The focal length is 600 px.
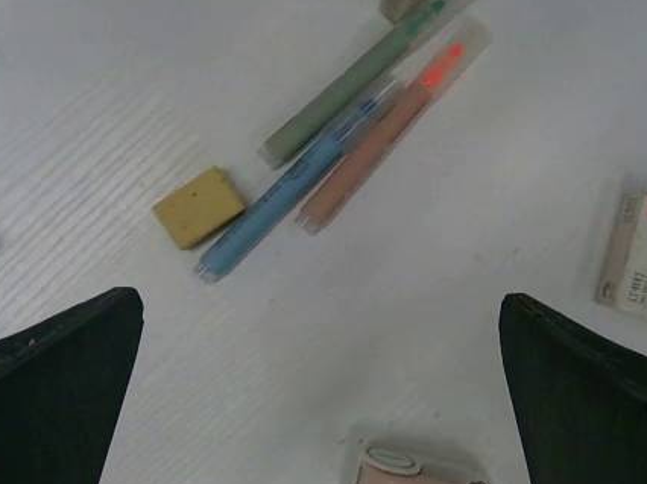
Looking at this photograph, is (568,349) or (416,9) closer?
(568,349)

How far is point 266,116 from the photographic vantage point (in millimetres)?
259

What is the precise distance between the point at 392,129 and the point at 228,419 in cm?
14.3

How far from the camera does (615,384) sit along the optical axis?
0.087 metres

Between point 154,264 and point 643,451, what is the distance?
212 millimetres

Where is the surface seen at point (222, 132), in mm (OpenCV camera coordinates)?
(-43, -47, 258)

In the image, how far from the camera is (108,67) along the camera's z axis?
0.838 feet

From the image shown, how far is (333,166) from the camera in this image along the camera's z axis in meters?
0.257

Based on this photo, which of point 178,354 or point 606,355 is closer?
point 606,355

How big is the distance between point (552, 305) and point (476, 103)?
0.097m

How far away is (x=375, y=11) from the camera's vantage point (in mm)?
262

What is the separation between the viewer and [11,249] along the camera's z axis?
0.253m

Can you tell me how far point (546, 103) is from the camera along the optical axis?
0.867 ft

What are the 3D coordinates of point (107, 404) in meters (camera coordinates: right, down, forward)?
(-0.047, 0.036, 0.131)

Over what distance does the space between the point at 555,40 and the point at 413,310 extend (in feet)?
0.454

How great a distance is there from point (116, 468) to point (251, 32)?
196 millimetres

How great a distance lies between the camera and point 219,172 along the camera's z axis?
24.6 centimetres

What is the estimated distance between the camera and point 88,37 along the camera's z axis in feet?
0.837

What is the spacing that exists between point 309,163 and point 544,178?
4.20 inches

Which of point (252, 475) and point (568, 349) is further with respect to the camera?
point (252, 475)

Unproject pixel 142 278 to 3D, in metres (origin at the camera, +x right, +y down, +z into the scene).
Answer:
(-0.077, 0.015, 0.255)
